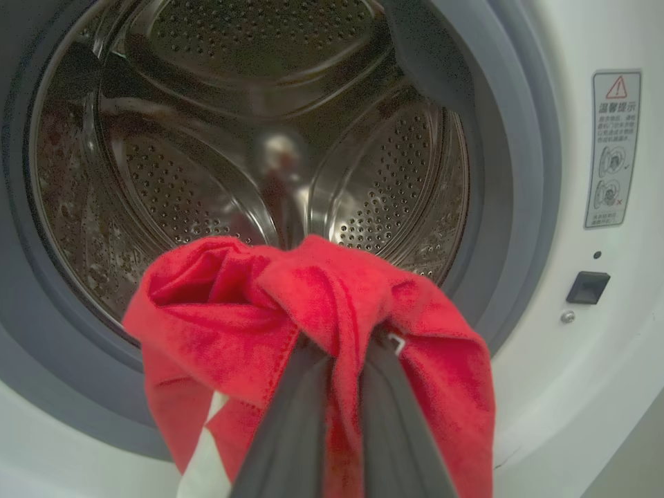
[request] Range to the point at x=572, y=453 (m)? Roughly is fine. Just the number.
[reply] 0.23
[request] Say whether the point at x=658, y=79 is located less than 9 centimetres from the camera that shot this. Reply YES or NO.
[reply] NO
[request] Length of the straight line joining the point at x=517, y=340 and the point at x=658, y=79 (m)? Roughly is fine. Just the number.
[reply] 0.16
